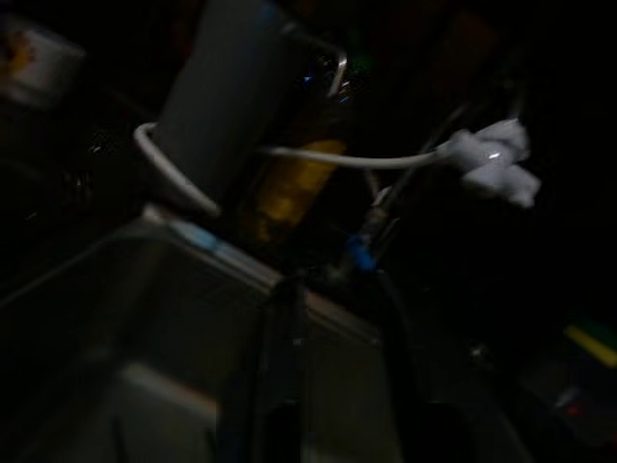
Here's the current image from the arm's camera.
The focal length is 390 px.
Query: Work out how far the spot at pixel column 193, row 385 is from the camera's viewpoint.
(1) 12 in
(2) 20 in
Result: 2
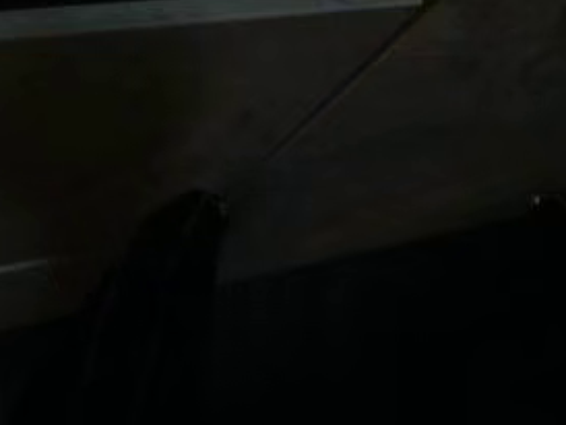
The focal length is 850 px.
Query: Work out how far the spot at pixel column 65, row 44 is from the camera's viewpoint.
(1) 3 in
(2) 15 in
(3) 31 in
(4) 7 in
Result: 4
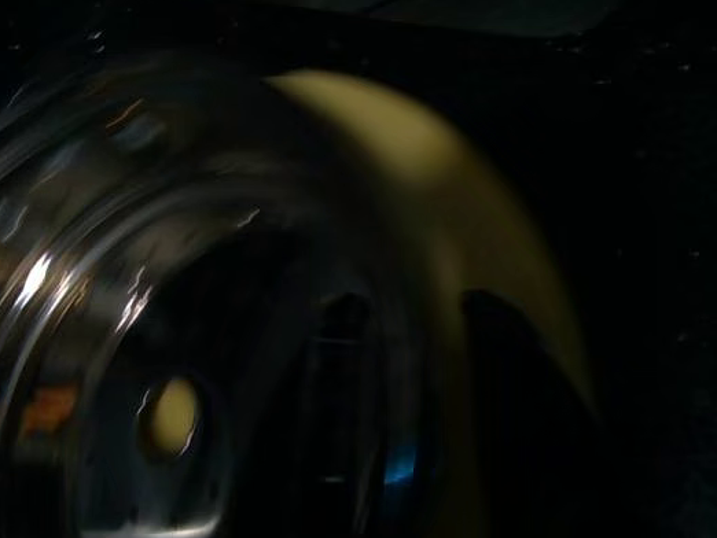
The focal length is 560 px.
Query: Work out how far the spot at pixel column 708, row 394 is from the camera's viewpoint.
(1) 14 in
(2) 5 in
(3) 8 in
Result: 2
